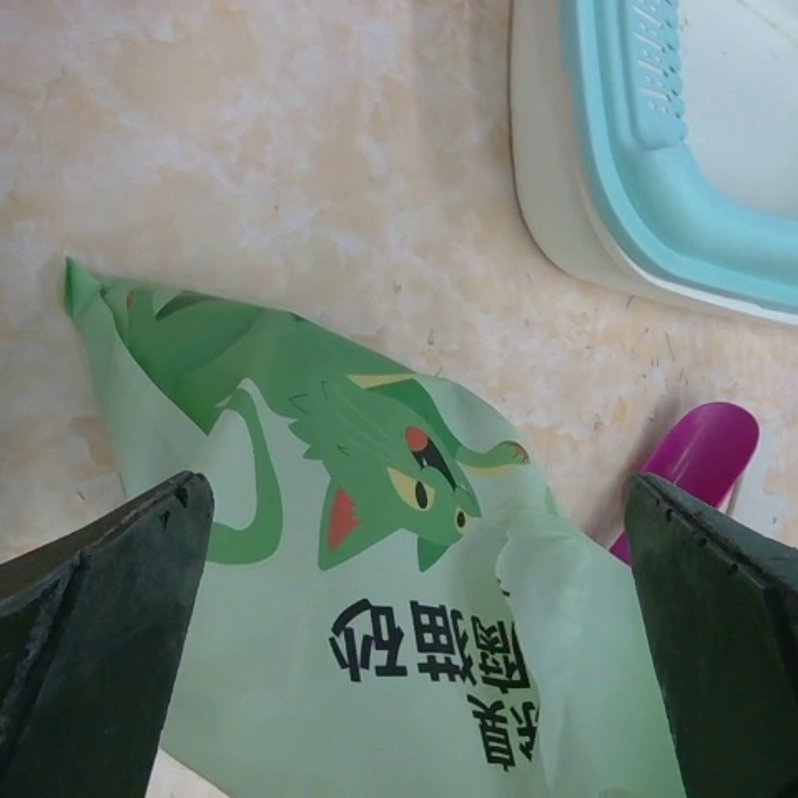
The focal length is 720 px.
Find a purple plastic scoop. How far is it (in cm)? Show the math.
Location: (700, 458)
Edge pixels: (672, 429), (742, 471)
Size in pixels = sqrt((742 - 672)**2 + (471 - 429)**2) = 82 px
True size ~ 5.6 cm
Depth = focal length * true size / size in pixels = 720 * 5.6 / 82 = 49.2 cm
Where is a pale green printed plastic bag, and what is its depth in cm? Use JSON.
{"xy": [416, 655], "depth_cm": 23.3}
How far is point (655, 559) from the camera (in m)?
0.129
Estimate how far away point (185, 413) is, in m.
0.258
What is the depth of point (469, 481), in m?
0.307
